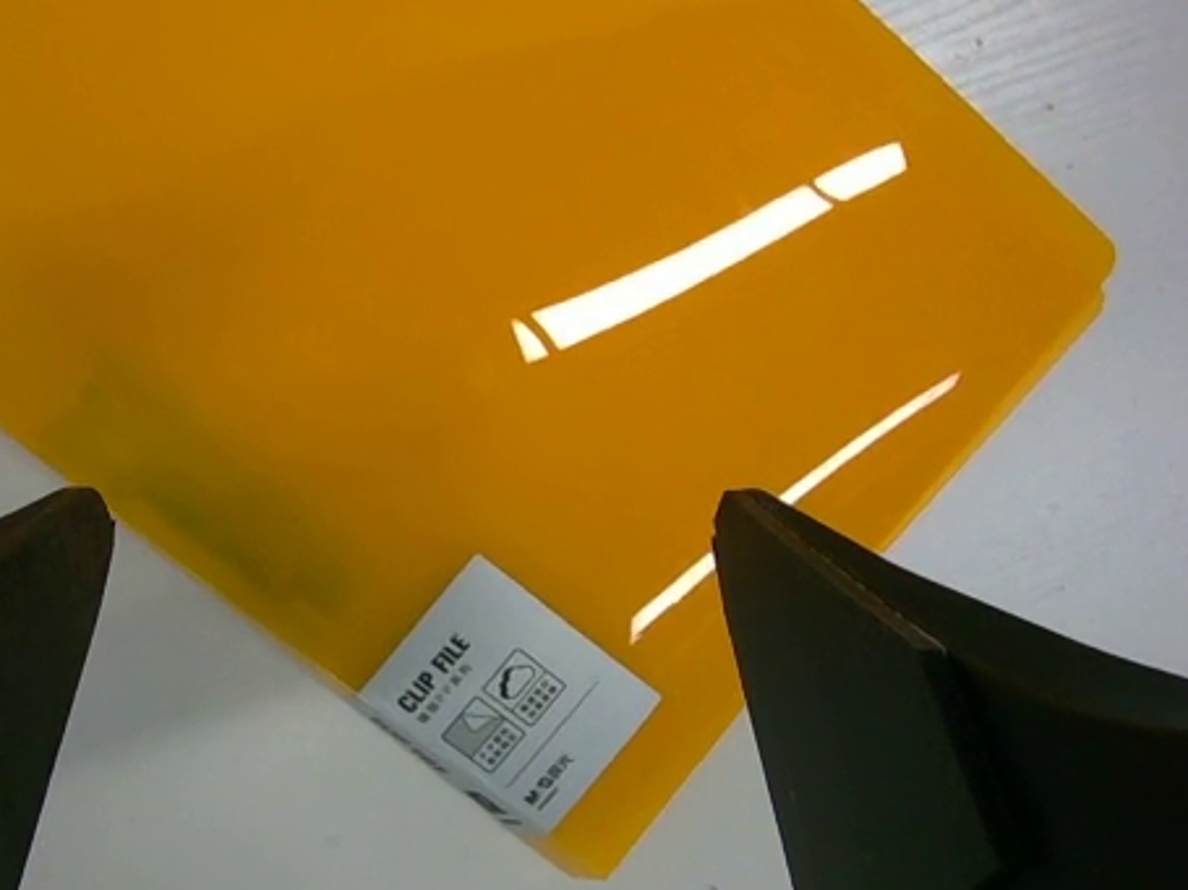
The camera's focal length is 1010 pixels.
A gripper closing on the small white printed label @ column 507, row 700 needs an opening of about 0.072 m.
